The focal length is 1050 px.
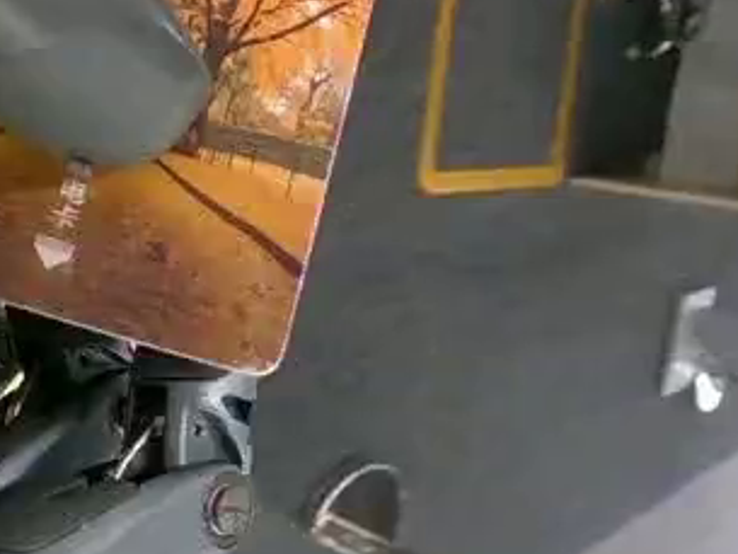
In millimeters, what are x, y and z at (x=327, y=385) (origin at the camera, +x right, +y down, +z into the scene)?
(-81, 196, 1907)

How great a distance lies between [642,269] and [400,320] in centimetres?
115.4

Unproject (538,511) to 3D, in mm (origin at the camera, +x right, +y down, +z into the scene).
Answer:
(410, 594, 2769)

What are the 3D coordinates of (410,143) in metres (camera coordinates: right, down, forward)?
(0.065, -0.244, 1.974)

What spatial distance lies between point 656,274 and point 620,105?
63.3 cm

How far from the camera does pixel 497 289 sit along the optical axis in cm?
236.5

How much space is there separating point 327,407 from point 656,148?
4.501 feet

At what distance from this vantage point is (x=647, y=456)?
3.337m

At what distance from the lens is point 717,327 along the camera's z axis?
10.652ft

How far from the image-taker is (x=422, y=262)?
2.084 meters

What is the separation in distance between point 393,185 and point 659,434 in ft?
5.786

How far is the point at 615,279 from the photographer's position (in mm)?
2874

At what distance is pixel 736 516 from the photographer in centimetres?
423.2

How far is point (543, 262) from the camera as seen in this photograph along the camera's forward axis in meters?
2.511

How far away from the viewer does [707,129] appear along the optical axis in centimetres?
279.6

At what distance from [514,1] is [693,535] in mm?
2343

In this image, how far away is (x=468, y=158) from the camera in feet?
7.053

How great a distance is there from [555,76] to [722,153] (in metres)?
0.613
